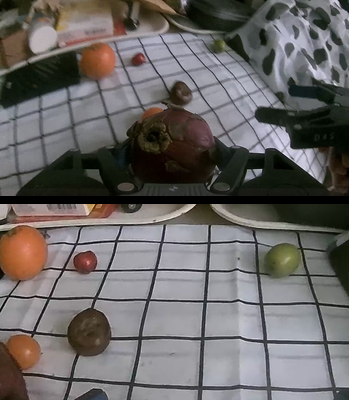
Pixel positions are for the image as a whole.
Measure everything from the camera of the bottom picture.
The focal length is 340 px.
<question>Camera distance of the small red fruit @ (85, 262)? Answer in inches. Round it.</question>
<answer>11 in.</answer>
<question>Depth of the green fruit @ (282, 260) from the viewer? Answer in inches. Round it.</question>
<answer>11 in.</answer>
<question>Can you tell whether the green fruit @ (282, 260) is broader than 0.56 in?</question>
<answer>Yes.</answer>
